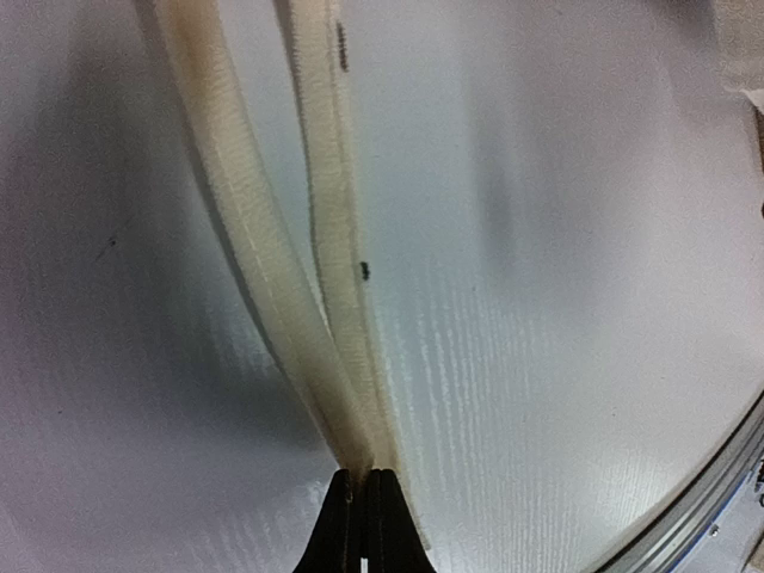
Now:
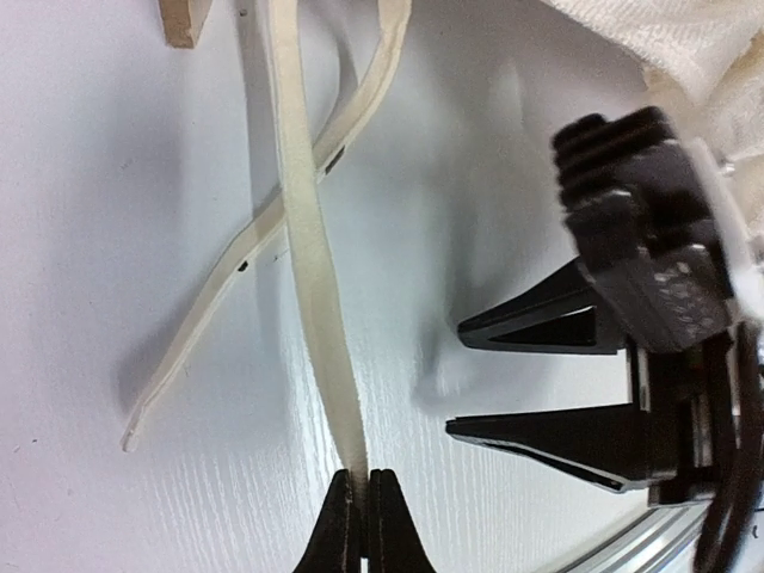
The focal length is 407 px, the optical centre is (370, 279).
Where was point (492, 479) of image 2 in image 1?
[487, 525]
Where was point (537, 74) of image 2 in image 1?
out of view
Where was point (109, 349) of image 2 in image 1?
out of view
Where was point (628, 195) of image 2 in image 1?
moved
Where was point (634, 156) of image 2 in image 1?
moved
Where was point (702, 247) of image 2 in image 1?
moved
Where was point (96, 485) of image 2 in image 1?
out of view
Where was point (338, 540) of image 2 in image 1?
on the gripper
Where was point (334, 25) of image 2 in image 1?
out of view
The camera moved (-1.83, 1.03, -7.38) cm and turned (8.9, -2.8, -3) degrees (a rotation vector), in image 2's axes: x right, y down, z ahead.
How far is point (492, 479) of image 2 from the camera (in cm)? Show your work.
Same point in image 1: (487, 525)
Lens distortion: too large to triangulate
Depth by eye ≈ 18.3 cm
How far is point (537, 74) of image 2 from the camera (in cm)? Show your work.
Same point in image 1: out of view, so can't triangulate
Depth by eye ≈ 20.9 cm
